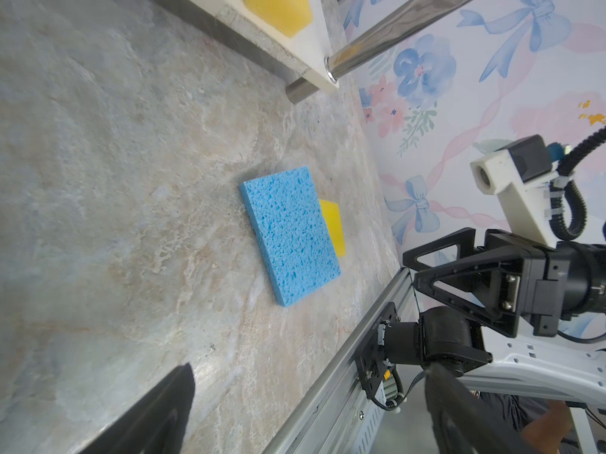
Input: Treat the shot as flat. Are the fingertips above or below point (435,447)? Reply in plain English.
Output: In the shot, the fingertips are above point (435,447).
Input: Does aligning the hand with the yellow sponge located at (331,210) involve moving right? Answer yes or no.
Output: yes
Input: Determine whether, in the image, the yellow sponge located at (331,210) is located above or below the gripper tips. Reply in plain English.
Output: The yellow sponge located at (331,210) appears above the gripper tips in the image.
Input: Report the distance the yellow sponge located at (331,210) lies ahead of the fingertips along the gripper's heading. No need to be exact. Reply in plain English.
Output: Measured along the approach axis, the fingertips are short of the yellow sponge located at (331,210) by 10 in.
